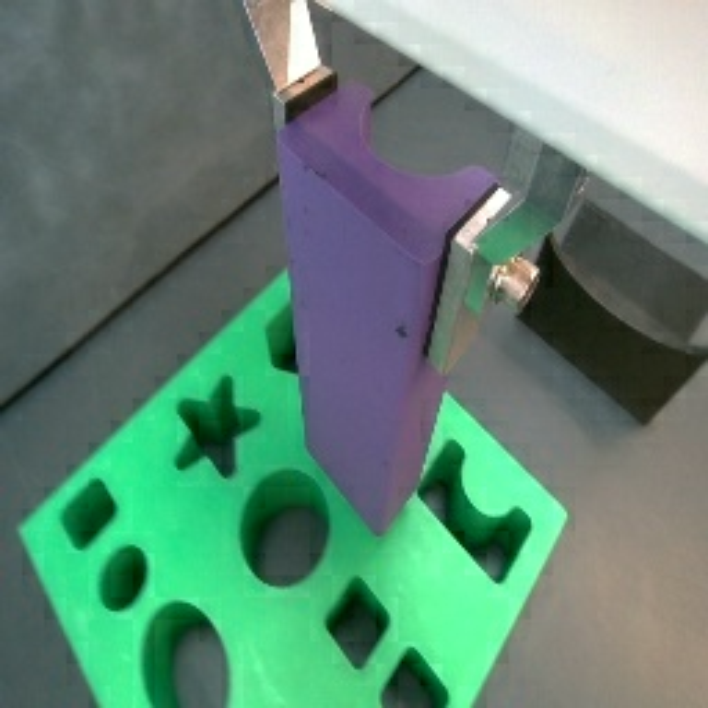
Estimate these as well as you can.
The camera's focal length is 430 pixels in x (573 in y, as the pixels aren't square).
- The surface at column 319, row 297 closer than the surface at column 81, row 546? (Y/N)
- Y.
- How much distance separates the camera from the surface at column 95, row 623, in centimetres?
- 23.0 centimeters.
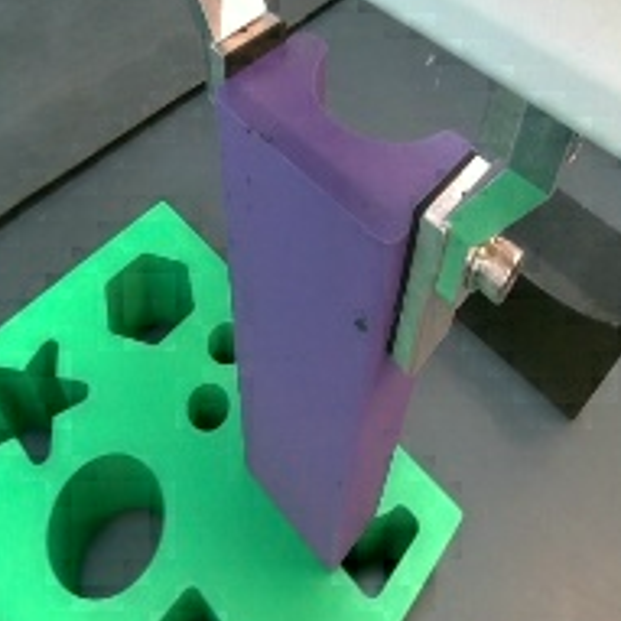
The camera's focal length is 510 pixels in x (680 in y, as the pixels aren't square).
- The surface at column 186, row 212 closer than the surface at column 382, row 79? (Y/N)
- Y.
- How much distance separates the camera from the surface at column 274, row 43, in centimetres?
- 14.4 centimeters.
